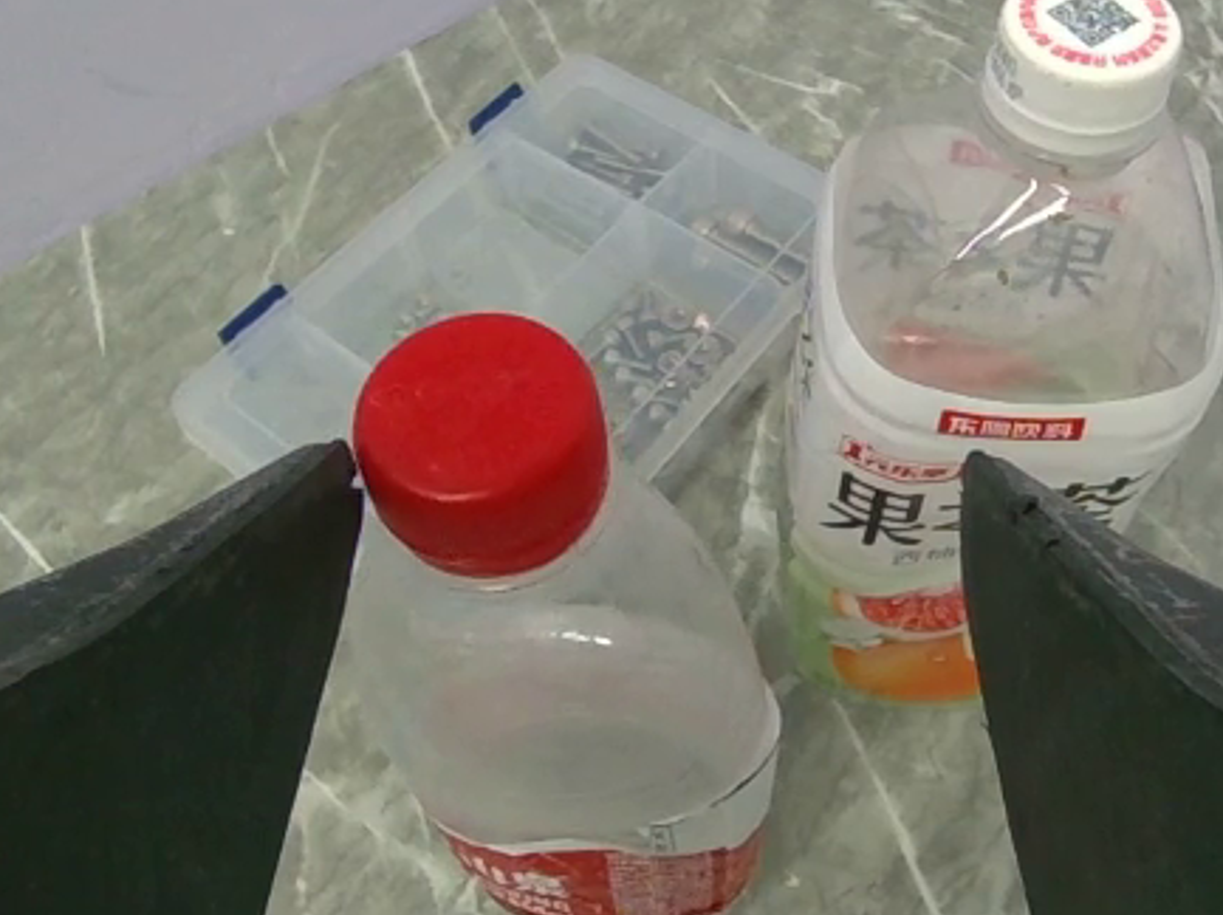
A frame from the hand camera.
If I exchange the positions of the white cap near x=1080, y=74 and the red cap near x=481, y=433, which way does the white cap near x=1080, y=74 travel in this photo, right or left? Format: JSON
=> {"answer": "left"}
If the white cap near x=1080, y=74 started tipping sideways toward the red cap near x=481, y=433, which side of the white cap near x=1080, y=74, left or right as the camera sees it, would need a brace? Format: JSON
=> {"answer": "left"}
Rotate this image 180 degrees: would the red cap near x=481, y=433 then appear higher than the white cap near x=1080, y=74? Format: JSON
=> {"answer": "yes"}
